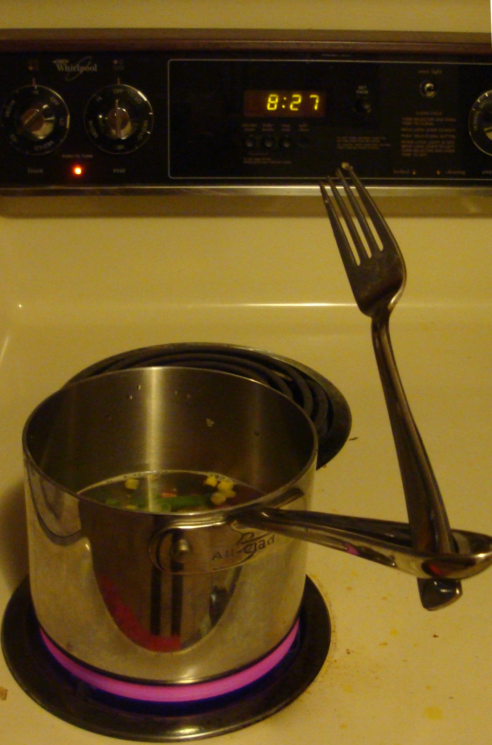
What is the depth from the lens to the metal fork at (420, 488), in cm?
36.2
